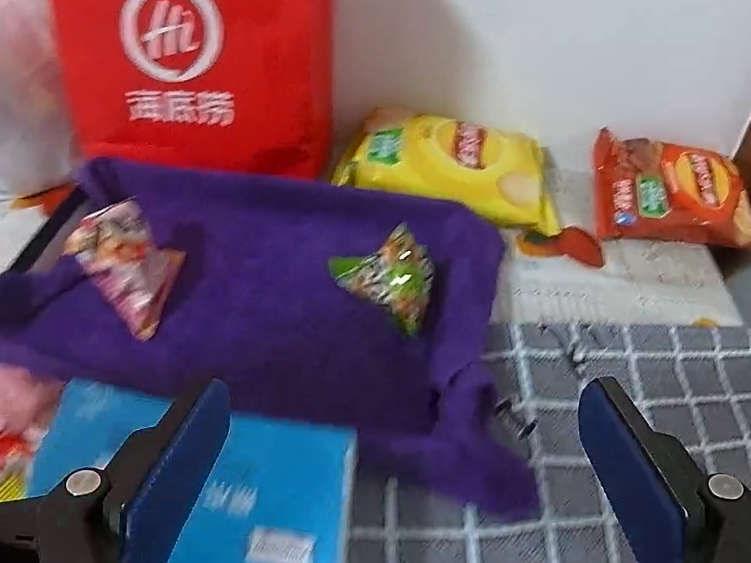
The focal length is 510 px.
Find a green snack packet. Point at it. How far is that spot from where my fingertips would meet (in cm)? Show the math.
Where the fingertips would meet: pixel (410, 384), depth: about 12.9 cm
Green snack packet: pixel (391, 274), depth: about 31.3 cm
Forward = object depth - fingertip depth = 31.3 - 12.9 = 18.4 cm
Right of the fingertips: about -1.0 cm
Down from the fingertips: about -1.8 cm
Total distance = sqrt(forward^2 + right^2 + down^2) = sqrt(18.4^2 + (-1.0)^2 + (-1.8)^2) = 18.5 cm
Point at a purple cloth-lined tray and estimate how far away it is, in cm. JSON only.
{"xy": [265, 311], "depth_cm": 33.0}
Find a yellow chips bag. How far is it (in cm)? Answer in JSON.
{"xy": [453, 168], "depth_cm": 41.7}
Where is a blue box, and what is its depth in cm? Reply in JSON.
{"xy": [240, 507], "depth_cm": 18.1}
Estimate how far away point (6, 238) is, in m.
0.352
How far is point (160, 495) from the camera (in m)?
0.071
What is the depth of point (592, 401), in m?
0.101
